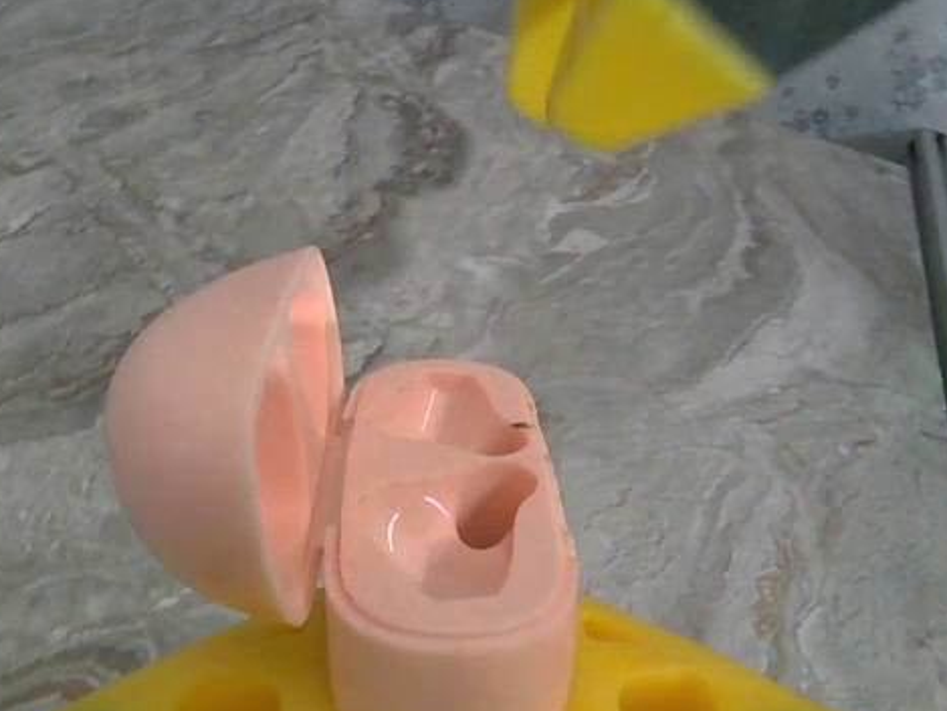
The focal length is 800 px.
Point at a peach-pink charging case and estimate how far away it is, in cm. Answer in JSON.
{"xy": [414, 487], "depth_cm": 7.1}
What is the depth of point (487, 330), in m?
0.382
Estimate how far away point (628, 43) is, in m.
0.140
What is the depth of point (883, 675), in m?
0.288
